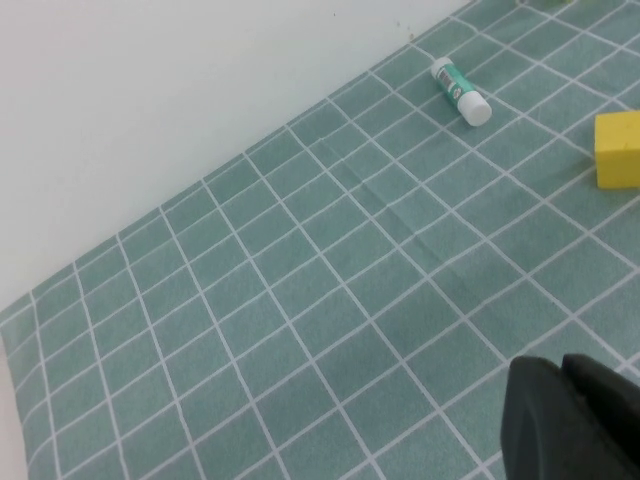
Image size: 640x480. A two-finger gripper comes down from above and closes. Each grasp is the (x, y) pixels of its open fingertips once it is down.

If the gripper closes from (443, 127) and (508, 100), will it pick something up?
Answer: Yes

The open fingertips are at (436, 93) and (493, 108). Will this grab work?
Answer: No

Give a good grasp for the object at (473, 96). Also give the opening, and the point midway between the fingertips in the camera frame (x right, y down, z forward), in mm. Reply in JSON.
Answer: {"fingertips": [[437, 106], [481, 84]], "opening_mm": 42, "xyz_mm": [121, -131, 534]}

